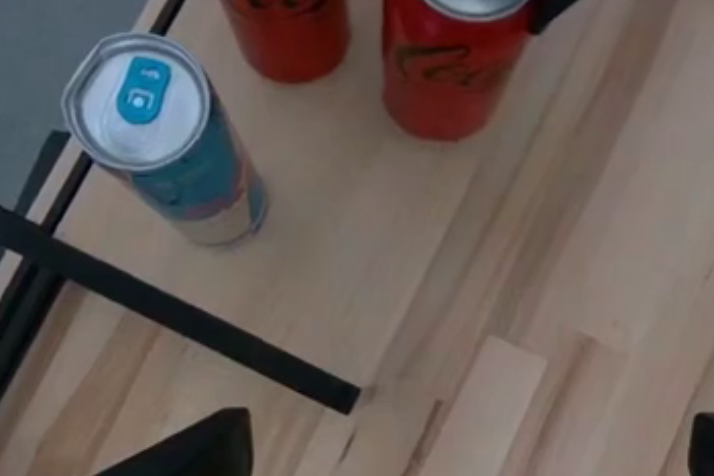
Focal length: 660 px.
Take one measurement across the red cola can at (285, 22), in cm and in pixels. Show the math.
True span ≈ 6.1 cm
Endpoints: (232, 22), (348, 22)
Span in pixels = 348 - 232 = 116 px
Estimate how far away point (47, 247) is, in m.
0.229
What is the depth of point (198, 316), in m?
0.229
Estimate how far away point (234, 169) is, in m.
0.289
